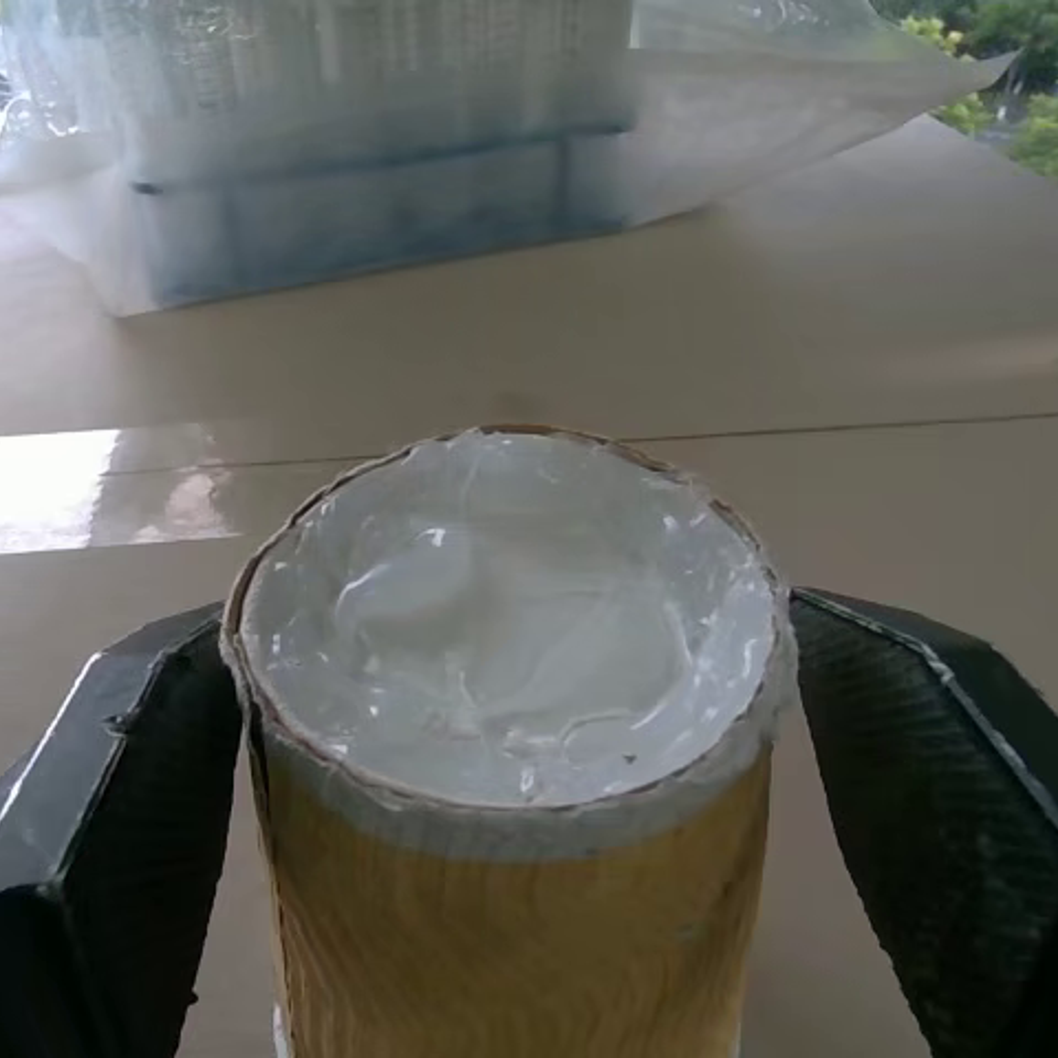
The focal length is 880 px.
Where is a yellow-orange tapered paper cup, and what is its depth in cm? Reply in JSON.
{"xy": [514, 728], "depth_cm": 7.5}
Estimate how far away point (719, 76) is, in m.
0.379
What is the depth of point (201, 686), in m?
0.085
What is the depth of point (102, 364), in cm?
29.7
